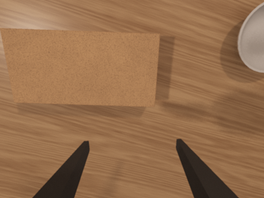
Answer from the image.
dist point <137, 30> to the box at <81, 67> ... 4.1 in
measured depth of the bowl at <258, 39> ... 10.3 in
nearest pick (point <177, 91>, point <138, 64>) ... point <138, 64>
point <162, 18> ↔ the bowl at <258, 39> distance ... 6.0 in
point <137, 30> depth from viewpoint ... 10.3 in
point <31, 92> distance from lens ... 9.7 in
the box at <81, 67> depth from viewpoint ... 9.2 in
